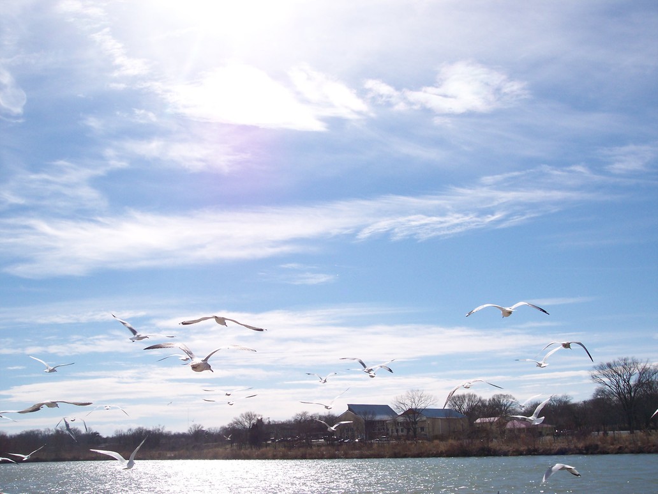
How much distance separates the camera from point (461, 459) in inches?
2699

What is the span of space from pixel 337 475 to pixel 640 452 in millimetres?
30112

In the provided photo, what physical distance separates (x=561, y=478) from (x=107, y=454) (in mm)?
36108

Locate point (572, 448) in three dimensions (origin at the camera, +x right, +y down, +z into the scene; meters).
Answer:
(25.73, 21.33, 64.69)

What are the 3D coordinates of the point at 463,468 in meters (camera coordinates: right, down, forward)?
(12.70, 20.97, 58.09)

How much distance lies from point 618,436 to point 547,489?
3223 centimetres

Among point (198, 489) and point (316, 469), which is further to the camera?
point (316, 469)

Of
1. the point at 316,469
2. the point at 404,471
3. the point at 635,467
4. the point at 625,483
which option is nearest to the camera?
the point at 625,483

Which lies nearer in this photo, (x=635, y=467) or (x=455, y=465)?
(x=635, y=467)

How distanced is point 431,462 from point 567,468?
5294cm

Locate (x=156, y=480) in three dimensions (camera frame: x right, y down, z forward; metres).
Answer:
(-22.04, 29.80, 78.03)

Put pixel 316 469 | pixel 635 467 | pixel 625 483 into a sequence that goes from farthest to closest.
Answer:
pixel 316 469
pixel 635 467
pixel 625 483

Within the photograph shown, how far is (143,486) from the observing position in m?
68.5

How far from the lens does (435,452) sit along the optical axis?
248 ft

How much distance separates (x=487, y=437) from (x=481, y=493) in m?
38.9

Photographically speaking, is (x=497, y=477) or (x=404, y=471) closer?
(x=497, y=477)

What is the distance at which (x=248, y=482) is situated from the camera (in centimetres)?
6448

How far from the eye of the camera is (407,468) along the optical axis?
61992 mm

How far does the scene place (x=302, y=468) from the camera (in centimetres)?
7661

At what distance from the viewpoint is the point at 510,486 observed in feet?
135

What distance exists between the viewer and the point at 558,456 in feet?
210

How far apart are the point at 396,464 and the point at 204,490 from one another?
21.6 m

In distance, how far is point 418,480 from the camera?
49275 mm
